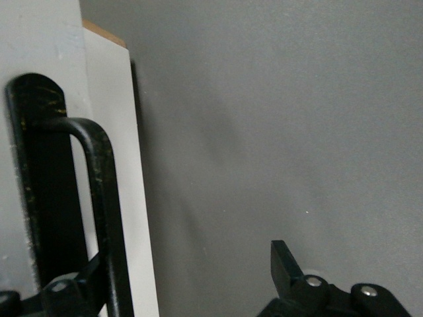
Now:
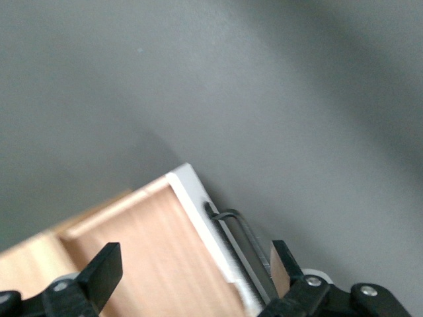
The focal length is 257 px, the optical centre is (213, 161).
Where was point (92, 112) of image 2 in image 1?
out of view
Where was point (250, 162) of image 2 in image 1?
[363, 71]
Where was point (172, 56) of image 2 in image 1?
out of view
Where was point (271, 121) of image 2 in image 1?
out of view
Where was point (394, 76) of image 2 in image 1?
out of view
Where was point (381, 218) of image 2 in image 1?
out of view
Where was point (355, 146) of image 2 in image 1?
out of view
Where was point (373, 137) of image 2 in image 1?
out of view
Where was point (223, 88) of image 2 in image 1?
out of view
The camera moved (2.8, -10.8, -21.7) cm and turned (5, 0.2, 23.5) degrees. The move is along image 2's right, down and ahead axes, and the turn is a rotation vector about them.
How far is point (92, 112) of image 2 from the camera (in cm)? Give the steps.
Same point in image 1: out of view, so can't triangulate
Depth ≈ 48.5 cm
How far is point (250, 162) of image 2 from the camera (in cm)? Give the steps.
Same point in image 1: (363, 71)
Lens distortion: small
Corrected for the turn = (363, 71) rotated by (-5, -0.2, -23.5) degrees = (315, 45)
Disparity in y = 45 − 162 = -117 px
Pixels from centre = 45 − 161 = -116 px
Depth = (focal length × move down − pixels from centre × move ahead) / disparity = (257 × (-10.8) − (-116) × (-21.7)) / (-117) = (-2775.6 − 2517.2) / (-117) = -5292.8 / (-117) = 45.2 cm
